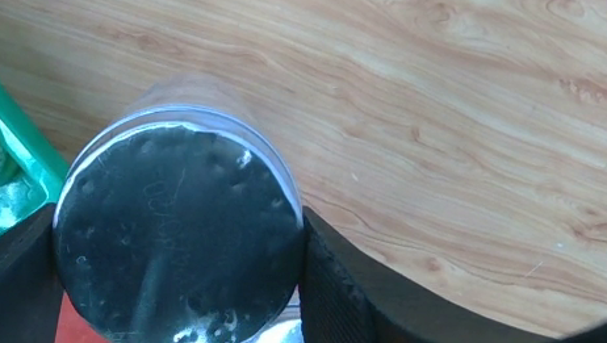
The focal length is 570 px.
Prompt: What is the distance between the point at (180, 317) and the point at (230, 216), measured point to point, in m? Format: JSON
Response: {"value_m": 0.026}

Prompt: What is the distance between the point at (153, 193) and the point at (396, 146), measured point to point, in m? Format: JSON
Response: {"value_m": 0.263}

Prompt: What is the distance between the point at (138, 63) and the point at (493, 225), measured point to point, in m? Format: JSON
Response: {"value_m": 0.244}

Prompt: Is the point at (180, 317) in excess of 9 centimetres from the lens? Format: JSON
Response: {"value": true}

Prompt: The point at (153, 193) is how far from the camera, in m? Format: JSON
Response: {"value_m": 0.119}

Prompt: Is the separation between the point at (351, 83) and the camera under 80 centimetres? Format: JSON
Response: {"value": true}

